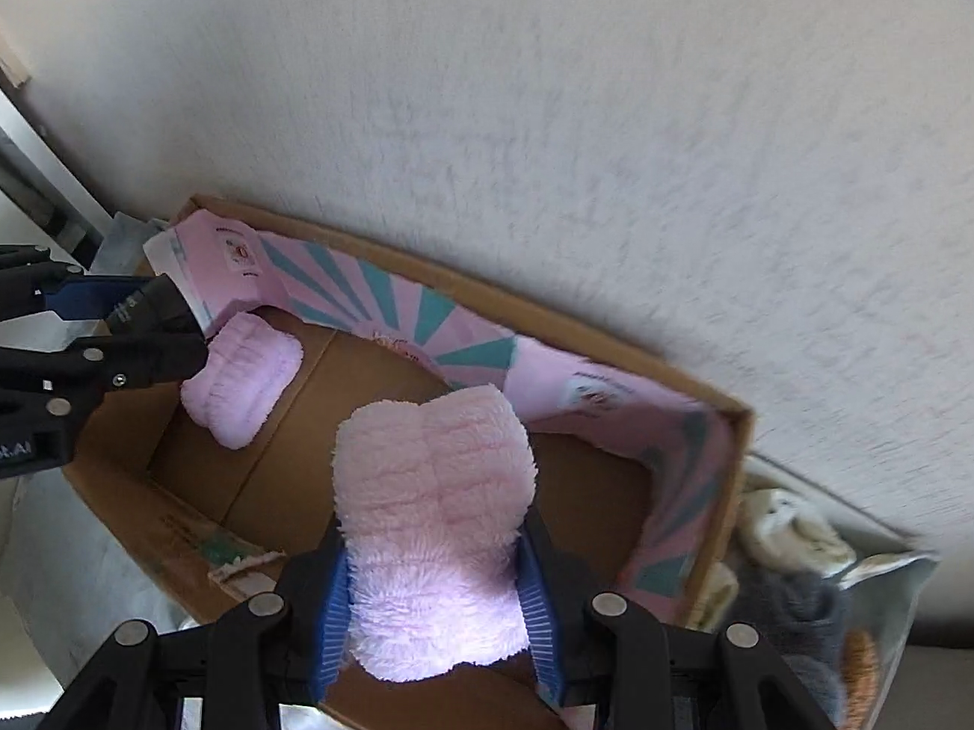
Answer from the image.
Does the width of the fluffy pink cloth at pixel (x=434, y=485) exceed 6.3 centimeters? No.
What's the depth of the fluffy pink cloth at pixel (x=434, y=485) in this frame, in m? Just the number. 0.106
